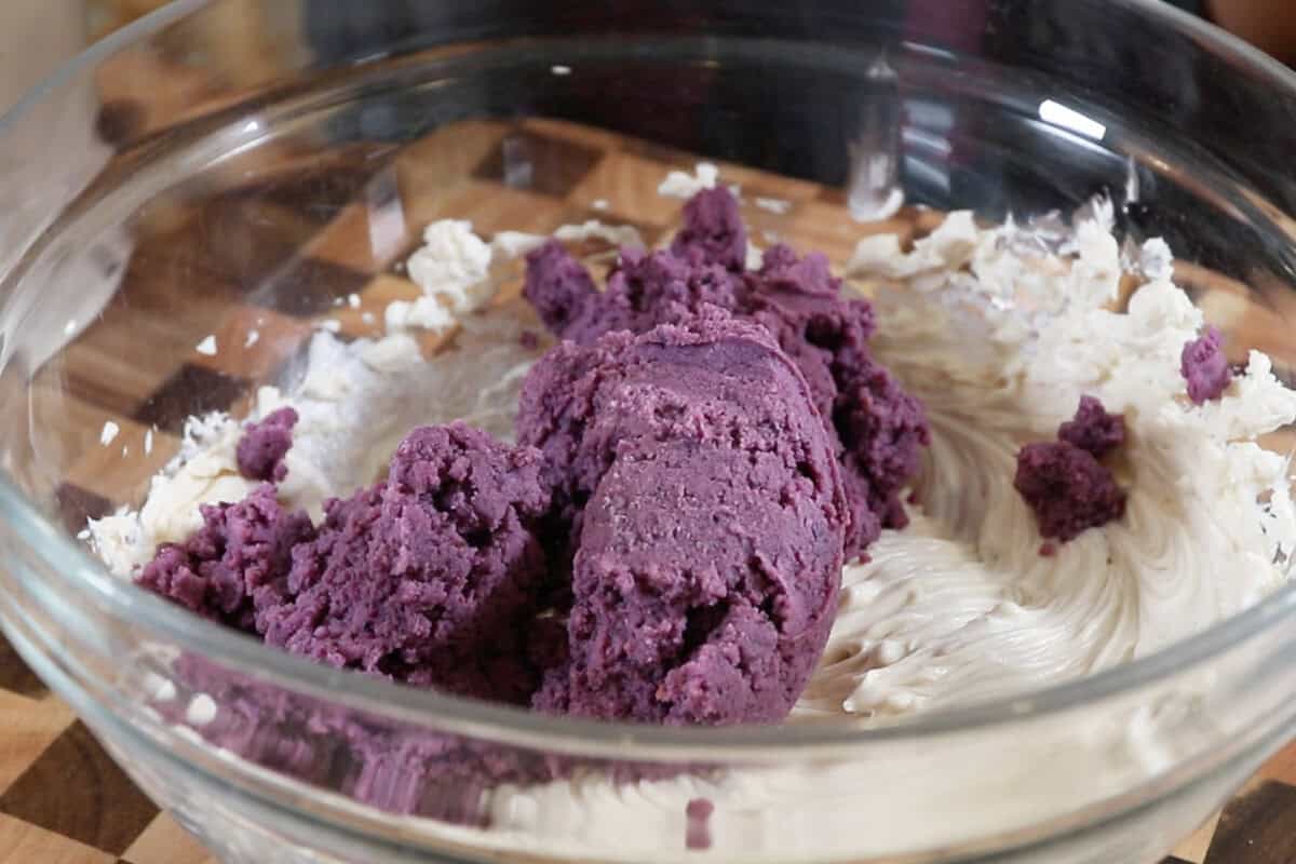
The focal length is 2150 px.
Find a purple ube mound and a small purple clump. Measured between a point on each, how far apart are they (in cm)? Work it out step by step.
Purple ube mound: at (686, 522), depth ≈ 40.7 cm
Small purple clump: at (388, 567), depth ≈ 41.0 cm
Offset in the image plane ≈ 5.8 cm
Depth offset = 41.0 − 40.7 = 0.3 cm
Distance = √(offset in the image plane² + depth offset²) = √(5.8² + 0.3²) = 5.8 cm
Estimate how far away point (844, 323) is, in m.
0.48
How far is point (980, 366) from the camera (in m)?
0.51
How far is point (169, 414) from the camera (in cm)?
48.7
